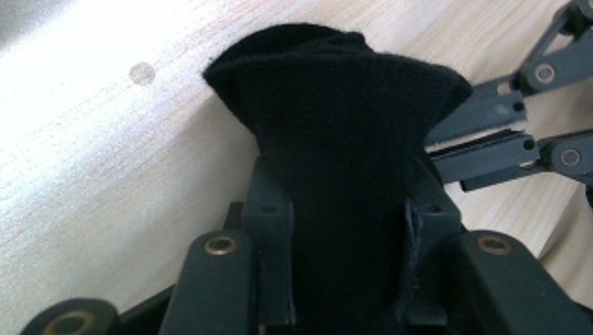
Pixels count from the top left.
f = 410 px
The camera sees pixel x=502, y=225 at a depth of 16.9 centimeters.
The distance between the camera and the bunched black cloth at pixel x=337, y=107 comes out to 7.0 centimeters.
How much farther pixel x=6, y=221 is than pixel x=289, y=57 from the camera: 2.3 centimeters.
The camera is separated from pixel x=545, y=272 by 6.5 centimeters.
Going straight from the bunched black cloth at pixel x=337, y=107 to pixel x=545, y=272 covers 4.3 centimeters.
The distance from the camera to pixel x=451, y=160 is 10.4 centimeters.
